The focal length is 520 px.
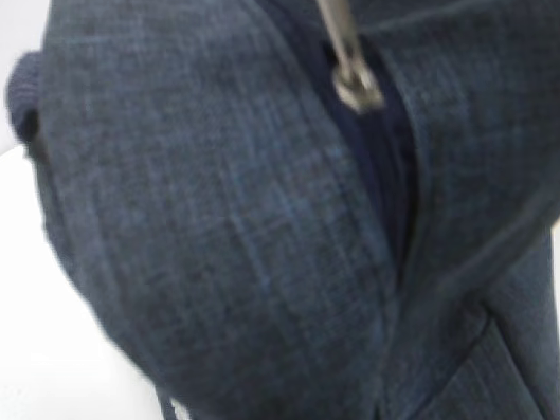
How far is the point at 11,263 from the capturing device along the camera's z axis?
38.5 centimetres

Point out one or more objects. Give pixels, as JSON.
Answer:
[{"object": "zipper slider", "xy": [358, 89]}, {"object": "fabric", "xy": [206, 211]}]

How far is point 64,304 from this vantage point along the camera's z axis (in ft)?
1.121

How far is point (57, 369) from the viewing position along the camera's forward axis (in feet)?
1.019

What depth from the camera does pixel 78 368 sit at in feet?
1.006

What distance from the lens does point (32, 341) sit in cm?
33.0

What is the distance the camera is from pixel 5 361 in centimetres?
32.6

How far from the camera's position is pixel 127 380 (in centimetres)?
29.2

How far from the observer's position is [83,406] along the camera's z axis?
0.289 m

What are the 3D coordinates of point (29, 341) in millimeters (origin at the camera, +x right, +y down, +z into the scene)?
(-152, 79, 331)
